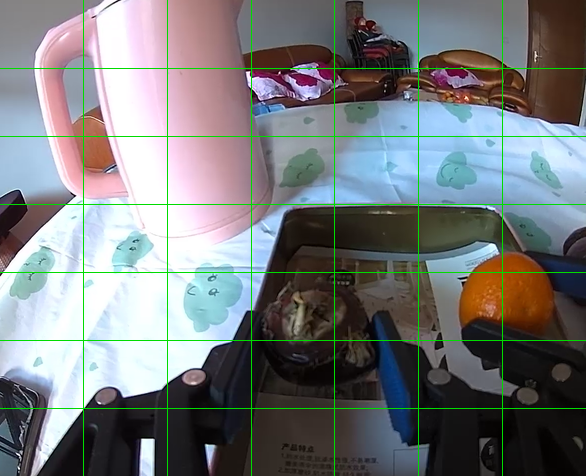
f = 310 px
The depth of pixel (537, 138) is 30.4 centimeters.
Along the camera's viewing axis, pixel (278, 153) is 35.2 centimeters out.
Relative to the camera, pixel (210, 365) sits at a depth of 8.4 centimeters.
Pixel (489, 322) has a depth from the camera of 9.5 centimeters.
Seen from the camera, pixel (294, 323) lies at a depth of 10.2 centimeters.
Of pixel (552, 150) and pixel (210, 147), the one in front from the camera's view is pixel (210, 147).
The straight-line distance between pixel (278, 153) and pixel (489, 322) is 30.4 centimeters.
